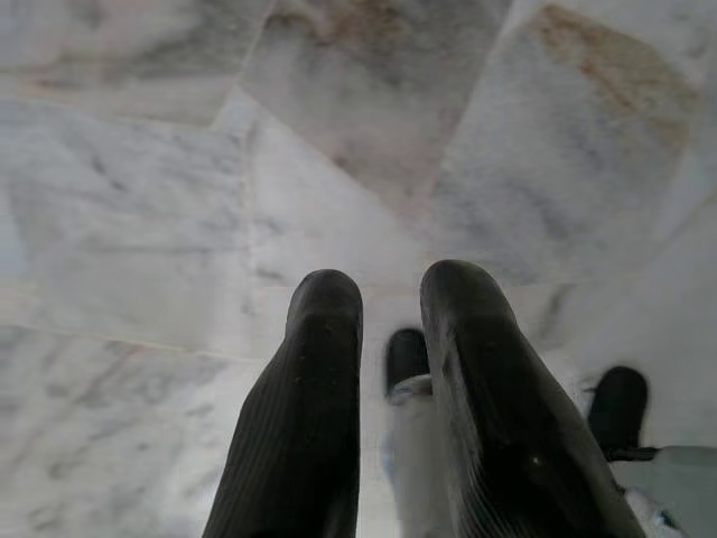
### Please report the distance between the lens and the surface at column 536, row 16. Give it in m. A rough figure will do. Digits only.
0.64

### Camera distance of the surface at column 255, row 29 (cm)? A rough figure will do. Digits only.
63

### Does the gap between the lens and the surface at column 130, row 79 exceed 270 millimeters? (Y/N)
Y

